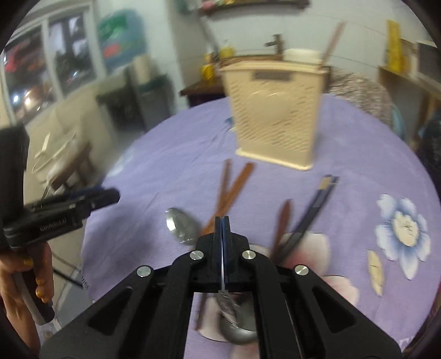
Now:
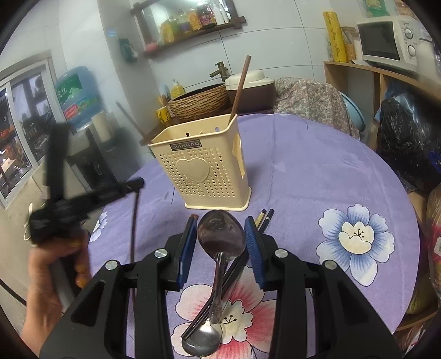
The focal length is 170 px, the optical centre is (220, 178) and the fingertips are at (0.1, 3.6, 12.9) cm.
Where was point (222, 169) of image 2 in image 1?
[302, 116]
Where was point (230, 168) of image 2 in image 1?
[312, 115]
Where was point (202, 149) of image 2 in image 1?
[288, 86]
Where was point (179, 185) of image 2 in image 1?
[240, 124]
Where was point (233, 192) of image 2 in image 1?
[304, 145]
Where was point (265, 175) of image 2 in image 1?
[327, 145]
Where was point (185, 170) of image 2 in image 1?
[257, 107]
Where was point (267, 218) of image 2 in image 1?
[332, 184]
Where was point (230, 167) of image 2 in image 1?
[312, 114]
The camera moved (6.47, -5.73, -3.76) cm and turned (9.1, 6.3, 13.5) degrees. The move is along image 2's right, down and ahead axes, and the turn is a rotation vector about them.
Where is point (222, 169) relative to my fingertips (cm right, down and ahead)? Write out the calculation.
Match in image 1: (302, 116)
Lens distortion: too large to triangulate
Depth ≈ 25.0 cm
Right of the camera ≈ 0.2 cm
Down from the camera ≈ -1.2 cm
From the fingertips = (right, down, depth) − fingertips = (0.2, -1.2, 25.0) − (0.1, 3.6, 12.9) = (0.1, -4.8, 12.1) cm
If I closed now, would that point be between the fingertips? no
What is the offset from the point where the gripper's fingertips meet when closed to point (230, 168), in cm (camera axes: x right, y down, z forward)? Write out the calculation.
Match in image 1: (312, 115)
Lens distortion: too large to triangulate
Depth ≈ 24.4 cm
Right of the camera = (x − centre x) × depth / focal length = (230 − 220) × 24.4 / 170 = 1.4 cm
Down from the camera = (y − centre y) × depth / focal length = (168 − 178) × 24.4 / 170 = -1.4 cm
From the fingertips = (right, down, depth) − fingertips = (1.4, -1.4, 24.4) − (0.1, 3.6, 12.9) = (1.3, -5.0, 11.5) cm
If I closed now, would that point be between the fingertips? no
